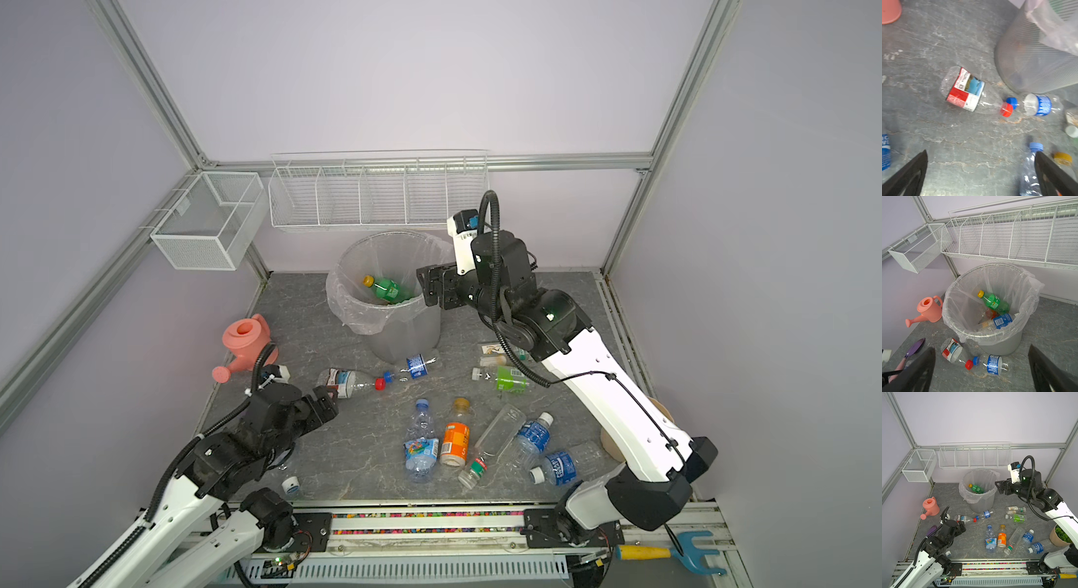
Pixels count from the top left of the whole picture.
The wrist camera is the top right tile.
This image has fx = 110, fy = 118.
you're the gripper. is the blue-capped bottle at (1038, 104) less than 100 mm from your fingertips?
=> no
